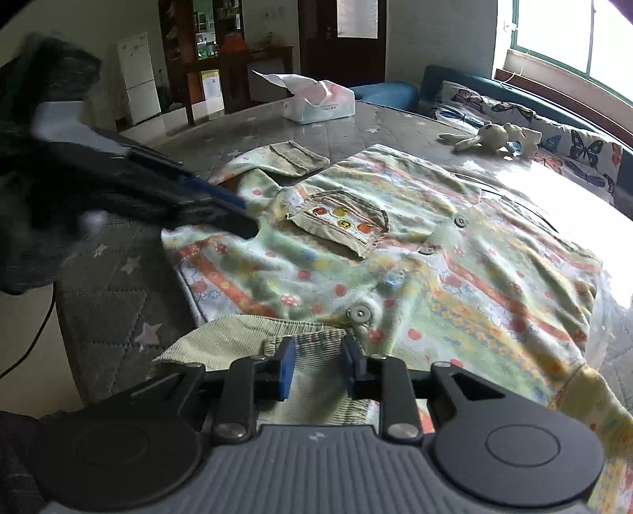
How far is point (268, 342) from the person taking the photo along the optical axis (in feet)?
0.535

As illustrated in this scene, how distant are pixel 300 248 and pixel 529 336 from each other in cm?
19.2

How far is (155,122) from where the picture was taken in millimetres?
3197

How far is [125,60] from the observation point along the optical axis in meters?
2.550

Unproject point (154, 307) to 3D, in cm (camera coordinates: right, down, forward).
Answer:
(-12.6, 2.6, 20.4)

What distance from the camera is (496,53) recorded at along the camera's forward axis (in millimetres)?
1182

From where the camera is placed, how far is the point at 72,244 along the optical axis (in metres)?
0.133

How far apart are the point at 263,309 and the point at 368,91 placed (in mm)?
1466

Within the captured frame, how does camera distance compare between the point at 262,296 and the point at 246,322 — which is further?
the point at 262,296

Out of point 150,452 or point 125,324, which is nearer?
point 150,452

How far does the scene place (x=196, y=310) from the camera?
0.192m

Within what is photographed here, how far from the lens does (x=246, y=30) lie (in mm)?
2154

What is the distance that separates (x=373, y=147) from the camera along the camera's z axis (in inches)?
14.71

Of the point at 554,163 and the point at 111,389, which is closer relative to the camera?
the point at 111,389

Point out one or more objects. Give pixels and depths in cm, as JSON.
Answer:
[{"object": "cream plush rabbit", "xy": [485, 137], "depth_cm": 41.1}, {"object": "grey quilted star-patterned counter", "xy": [115, 301], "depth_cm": 20.8}, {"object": "white tissue box", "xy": [321, 101], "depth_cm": 46.7}]

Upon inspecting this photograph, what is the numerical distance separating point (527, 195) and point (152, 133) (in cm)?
378.5

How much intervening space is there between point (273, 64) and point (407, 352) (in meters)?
2.949

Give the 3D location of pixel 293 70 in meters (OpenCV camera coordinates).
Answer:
(-0.215, -1.870, 2.230)
